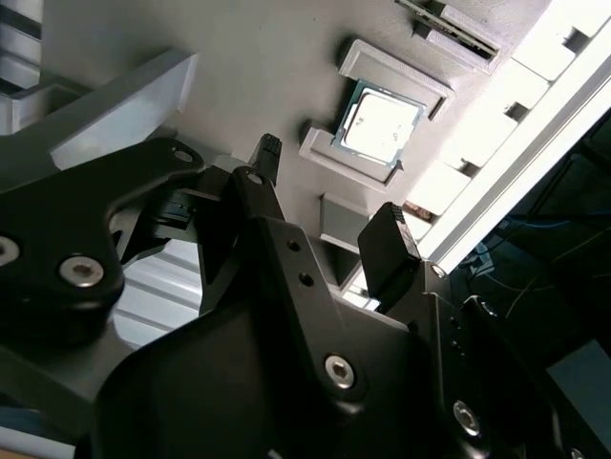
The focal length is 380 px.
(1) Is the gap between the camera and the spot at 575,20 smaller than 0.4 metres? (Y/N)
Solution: Y.
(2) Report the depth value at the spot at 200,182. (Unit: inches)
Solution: About 4.4 inches.
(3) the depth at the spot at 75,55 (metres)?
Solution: Depth: 0.194 metres.
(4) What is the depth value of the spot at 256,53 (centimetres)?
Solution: Somewhere near 18.9 centimetres.
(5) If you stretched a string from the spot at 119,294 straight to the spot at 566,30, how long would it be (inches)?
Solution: Roughly 9.0 inches in a straight line.
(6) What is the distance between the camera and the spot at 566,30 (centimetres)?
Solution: That's 18.4 centimetres.
